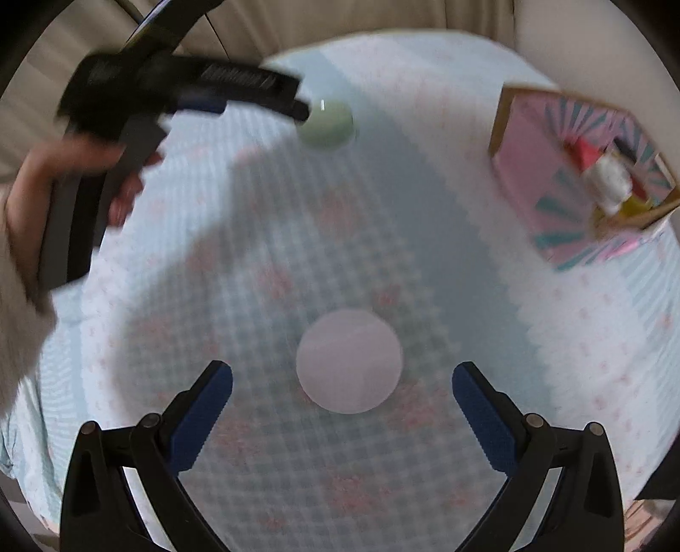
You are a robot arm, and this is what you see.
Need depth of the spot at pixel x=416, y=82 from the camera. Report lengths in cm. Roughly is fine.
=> 29 cm
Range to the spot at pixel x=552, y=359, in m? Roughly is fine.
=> 0.16 m
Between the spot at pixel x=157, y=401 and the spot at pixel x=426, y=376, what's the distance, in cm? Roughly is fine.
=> 27 cm
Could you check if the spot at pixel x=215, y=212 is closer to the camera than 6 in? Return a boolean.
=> False
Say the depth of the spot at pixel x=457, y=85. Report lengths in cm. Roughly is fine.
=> 28 cm
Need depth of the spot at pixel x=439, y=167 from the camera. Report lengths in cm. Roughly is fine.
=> 24 cm
